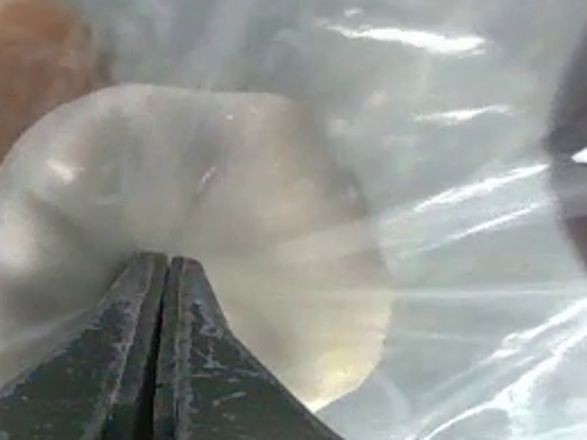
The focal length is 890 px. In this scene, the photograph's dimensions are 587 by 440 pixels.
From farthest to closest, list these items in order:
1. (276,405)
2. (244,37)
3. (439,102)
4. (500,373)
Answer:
(500,373), (439,102), (244,37), (276,405)

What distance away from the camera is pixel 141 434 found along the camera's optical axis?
0.086m

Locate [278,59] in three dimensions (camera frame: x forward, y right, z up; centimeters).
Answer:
(17.8, -0.3, 3.2)

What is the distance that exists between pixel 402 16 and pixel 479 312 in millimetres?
80

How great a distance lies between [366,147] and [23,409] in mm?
122

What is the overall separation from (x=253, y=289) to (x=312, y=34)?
0.053 m

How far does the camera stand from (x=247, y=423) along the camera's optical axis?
0.083 meters

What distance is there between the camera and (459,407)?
23.4 cm

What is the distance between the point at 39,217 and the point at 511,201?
11.5 centimetres

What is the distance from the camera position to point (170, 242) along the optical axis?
0.515ft

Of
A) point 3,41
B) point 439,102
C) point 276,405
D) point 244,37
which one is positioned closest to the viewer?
point 276,405

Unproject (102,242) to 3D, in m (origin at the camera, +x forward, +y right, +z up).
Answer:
(0.153, -0.033, -0.004)

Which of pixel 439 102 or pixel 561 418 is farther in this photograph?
pixel 561 418

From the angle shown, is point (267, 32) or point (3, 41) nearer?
point (3, 41)

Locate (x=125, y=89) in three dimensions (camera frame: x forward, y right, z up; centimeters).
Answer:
(15.6, -3.0, 2.4)

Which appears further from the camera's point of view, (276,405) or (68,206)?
(68,206)

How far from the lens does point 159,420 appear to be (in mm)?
87

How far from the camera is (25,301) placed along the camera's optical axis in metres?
0.148

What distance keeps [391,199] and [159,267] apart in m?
0.075

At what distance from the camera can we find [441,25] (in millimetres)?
192

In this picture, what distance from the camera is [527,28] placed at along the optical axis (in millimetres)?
201

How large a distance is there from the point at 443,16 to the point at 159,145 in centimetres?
7.3

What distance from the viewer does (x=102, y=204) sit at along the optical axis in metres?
0.153
